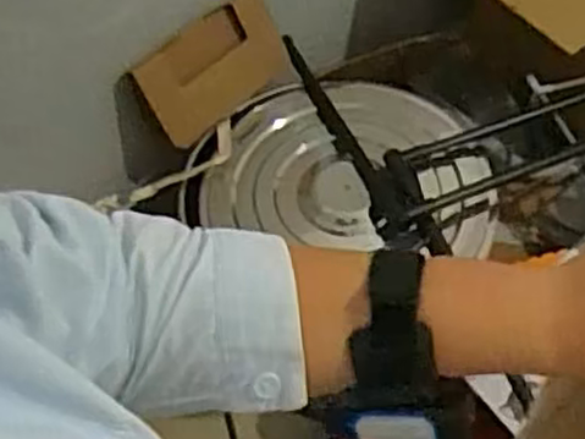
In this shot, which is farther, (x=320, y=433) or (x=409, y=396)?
(x=320, y=433)

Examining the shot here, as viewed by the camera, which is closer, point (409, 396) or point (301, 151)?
point (409, 396)

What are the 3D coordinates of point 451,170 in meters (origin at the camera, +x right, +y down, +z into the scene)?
(0.219, -0.068, 1.231)

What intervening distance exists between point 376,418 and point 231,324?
0.300 feet

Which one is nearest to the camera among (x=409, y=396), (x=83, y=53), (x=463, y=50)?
(x=409, y=396)

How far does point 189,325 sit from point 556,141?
0.979 meters

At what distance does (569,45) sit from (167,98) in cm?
56.4

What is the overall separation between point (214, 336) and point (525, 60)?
3.395 ft

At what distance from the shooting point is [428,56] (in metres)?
1.376

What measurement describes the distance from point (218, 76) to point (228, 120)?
65 millimetres

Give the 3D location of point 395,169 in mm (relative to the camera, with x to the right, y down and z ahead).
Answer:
(141, -69, 1224)

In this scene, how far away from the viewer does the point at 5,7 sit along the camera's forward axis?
1.093 meters

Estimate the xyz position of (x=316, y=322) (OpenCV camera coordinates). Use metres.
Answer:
(0.011, 0.046, 0.403)

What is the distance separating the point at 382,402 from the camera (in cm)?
42.3

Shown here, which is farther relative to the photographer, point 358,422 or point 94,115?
point 94,115

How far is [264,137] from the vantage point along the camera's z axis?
1247mm

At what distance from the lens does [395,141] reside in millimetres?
1228

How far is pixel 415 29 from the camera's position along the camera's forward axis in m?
1.370

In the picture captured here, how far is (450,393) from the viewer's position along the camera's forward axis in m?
1.221

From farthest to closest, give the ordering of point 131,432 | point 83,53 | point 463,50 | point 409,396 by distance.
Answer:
1. point 463,50
2. point 83,53
3. point 409,396
4. point 131,432

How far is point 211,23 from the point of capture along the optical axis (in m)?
1.236

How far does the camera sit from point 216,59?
1.249 m

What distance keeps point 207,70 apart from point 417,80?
355mm
